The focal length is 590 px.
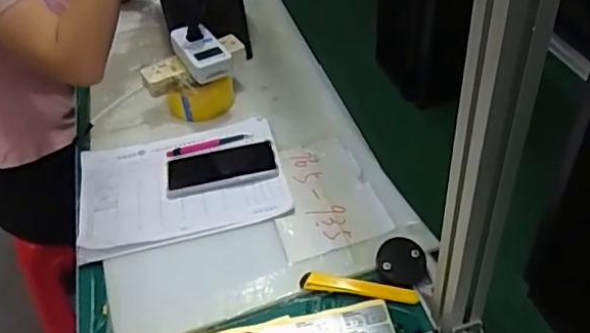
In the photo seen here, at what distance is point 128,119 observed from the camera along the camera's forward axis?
100.1cm

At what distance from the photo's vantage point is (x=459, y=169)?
1.854 ft

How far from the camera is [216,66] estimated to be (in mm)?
896

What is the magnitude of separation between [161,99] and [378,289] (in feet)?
1.70

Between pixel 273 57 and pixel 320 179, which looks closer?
pixel 320 179

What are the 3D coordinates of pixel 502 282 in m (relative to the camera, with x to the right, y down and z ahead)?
(0.252, 0.140, 0.713)

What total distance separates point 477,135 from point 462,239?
0.430 feet

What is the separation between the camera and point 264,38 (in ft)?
3.74

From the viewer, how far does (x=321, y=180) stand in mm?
845

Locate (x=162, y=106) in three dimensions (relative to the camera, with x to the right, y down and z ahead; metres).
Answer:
(-0.226, -0.103, 1.005)

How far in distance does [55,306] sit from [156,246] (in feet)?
2.34

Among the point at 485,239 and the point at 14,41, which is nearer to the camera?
the point at 485,239

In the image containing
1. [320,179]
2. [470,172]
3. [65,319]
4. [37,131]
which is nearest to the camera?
[470,172]

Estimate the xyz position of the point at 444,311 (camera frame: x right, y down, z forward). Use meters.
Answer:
(0.163, 0.159, 0.645)

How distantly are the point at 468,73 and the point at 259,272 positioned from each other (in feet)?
1.28

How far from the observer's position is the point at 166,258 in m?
0.78

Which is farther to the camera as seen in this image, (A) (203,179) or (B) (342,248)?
(A) (203,179)

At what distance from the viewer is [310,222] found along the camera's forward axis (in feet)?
2.59

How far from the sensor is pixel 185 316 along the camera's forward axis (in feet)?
2.32

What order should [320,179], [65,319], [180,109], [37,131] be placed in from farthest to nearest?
[65,319]
[37,131]
[180,109]
[320,179]

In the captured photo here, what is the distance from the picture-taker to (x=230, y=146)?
3.027 ft

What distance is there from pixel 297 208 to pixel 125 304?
251 millimetres

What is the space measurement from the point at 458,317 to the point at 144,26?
3.006 feet
